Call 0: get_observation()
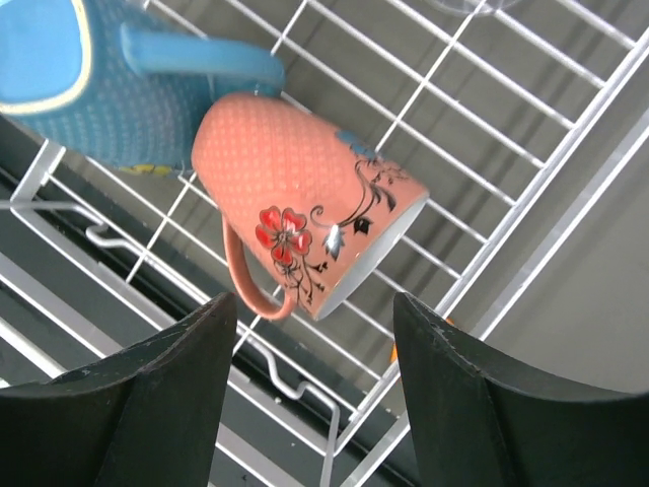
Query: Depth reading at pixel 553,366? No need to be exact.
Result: Maybe 27 cm.
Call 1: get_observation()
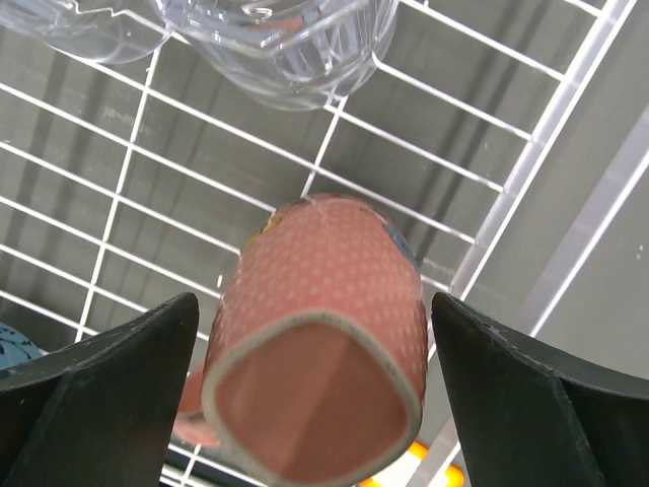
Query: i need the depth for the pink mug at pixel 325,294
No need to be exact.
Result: Its depth is about 12 cm.
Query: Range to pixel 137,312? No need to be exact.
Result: Approximately 24 cm.
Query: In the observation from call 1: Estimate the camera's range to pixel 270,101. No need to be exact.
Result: Its depth is about 20 cm.
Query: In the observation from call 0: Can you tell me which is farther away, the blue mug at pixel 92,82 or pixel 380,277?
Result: pixel 380,277
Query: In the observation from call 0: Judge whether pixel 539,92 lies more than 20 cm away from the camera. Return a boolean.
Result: true
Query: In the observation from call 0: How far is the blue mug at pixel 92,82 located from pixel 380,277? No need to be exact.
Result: Around 19 cm, point to point.
